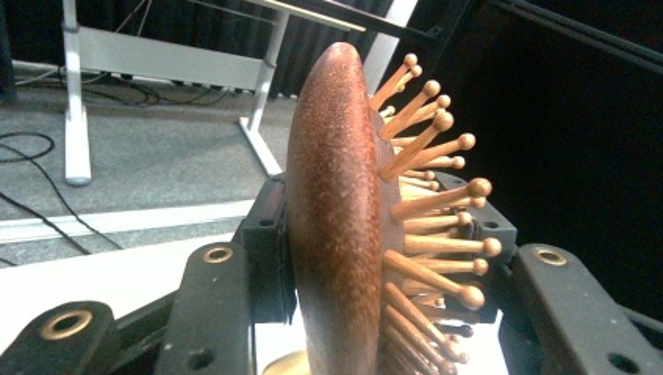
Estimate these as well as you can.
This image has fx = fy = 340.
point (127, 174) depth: 1.255 m.
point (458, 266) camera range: 0.081 m.
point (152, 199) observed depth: 1.204 m.
